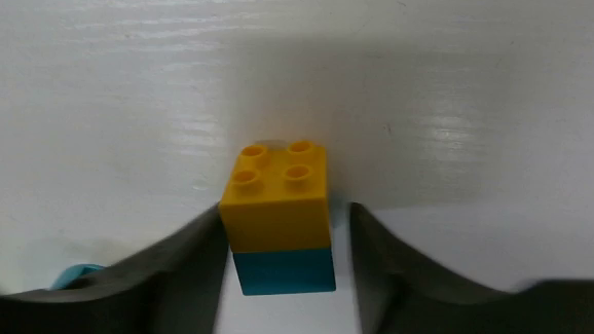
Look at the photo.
Estimate the left/right move needed to align the gripper with the yellow-on-blue brick located at (277, 215). In centimetres, please.
0.2 cm left
